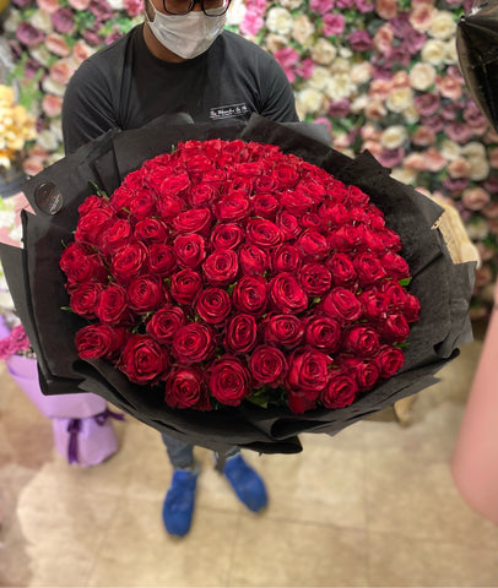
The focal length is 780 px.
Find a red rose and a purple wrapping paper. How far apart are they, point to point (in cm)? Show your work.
Red rose: at (99, 341), depth: about 129.5 cm
Purple wrapping paper: at (52, 402), depth: about 218.9 cm
Offset across the image: about 37.8 cm
Depth offset = 218.9 - 129.5 = 89.4 cm
Distance = sqrt(offset across the image^2 + depth offset^2) = sqrt(37.8^2 + 89.4^2) = 97.1 cm
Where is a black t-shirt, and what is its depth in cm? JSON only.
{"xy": [173, 88], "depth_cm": 178.7}
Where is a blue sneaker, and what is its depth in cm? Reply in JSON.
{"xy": [179, 502], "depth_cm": 232.2}
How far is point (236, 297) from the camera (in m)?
1.278
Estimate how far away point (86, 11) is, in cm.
258.0
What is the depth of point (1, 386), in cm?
271.1
